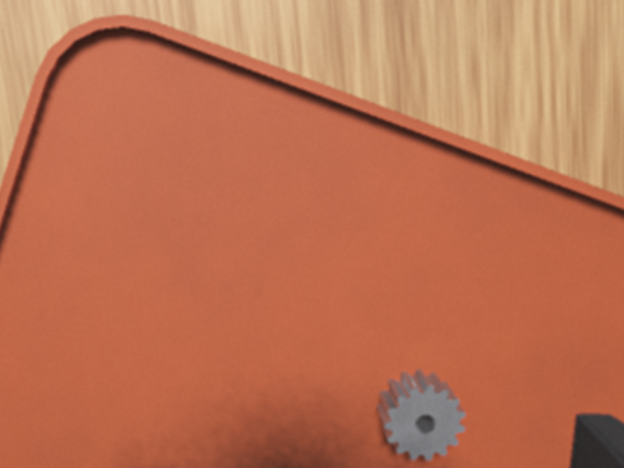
Is the spot at 97,351 nearer than 30 in to the camera or not? Answer yes or no.
yes

How far away from the viewer does the spot at 317,437 sit, in inches? Answer in a sentence.
It's 13.9 in away.

Can you tell if the tray at 289,289 is more than 30 in away from the camera? Answer yes or no.
no

Find the distance between the spot at 518,327 and the camera. Answer in inches. Answer in a sentence.
I'd estimate 13.9 in.

What's the straight distance from the gear at 420,414 over to the tray at 289,289, in inches? Tell me briefly.
Close to 2.8 in.

Judging from the image, how far is the spot at 392,27 from the spot at 274,107, in inches? Tell me briefly.
~2.1 in

What depth would a depth sensor at the camera report for the gear at 420,414, in inches? Answer in a sentence.
The gear at 420,414 sits about 13.3 in away.

